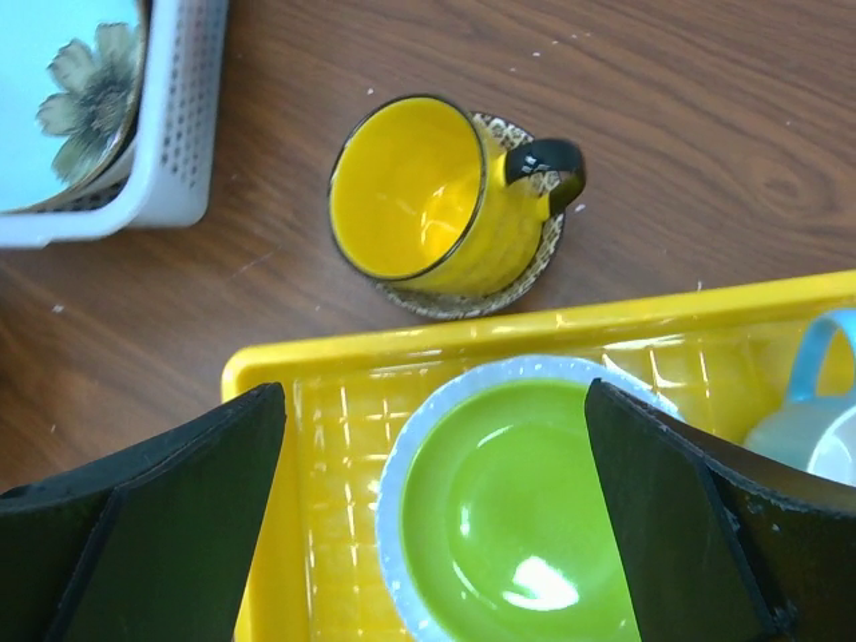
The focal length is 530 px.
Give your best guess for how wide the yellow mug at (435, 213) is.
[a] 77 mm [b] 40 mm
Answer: a
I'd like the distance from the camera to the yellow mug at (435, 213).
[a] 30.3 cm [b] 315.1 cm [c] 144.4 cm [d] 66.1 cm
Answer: a
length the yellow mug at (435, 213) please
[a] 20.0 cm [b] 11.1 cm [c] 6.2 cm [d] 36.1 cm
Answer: b
